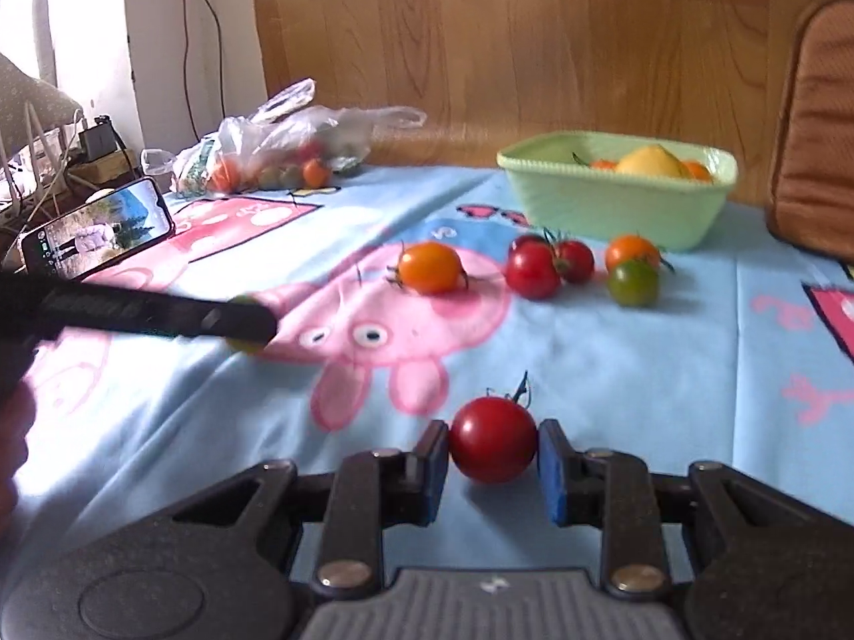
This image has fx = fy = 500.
Which side edge of the image, right or left, would the light green basket at [563, 195] reach first if pushed sideways along the shortest route out?
(1) right
(2) left
(1) right
In the camera image, which way should you move to go from the phone at [94, 237] toward the orange tomato at [430, 267], left or right?
(1) left
(2) right
(2) right
Suppose the orange tomato at [430, 267] and the phone at [94, 237] switched positions. On which side of the orange tomato at [430, 267] would the phone at [94, 237] then be, left or right?
(1) right
(2) left
(1) right
If the light green basket at [563, 195] were dragged vertically to the bottom of the photo, would the bottom-left quarter contain it?
(1) yes
(2) no
(2) no
